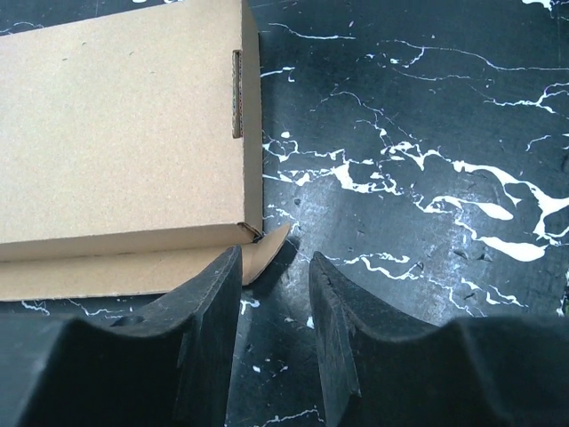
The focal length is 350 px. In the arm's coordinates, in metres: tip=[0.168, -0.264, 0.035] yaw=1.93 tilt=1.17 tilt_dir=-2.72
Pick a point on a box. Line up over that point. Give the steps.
Box: at (131, 160)
Where the gripper would land: (282, 268)
Gap right in the picture ≈ -0.068 m
Gap up in the picture ≈ 0.048 m
Picture right, in the arm's axes = (cos(yaw), sin(yaw)) = (cos(1.93), sin(1.93)) = (-0.352, 0.936)
Picture up, in the arm's axes = (-sin(yaw), cos(yaw)) = (-0.936, -0.352)
Move = gap right × picture right + gap up × picture up = -0.068 × (-0.352, 0.936) + 0.048 × (-0.936, -0.352) = (-0.021, -0.081) m
Target = tip + move = (0.168, -0.264) + (-0.021, -0.081) = (0.147, -0.345) m
Distance to move = √((-0.021)² + (-0.081)²) = 0.084 m
Lined up already (within 0.02 m)? 0.084 ≥ 0.02, so no
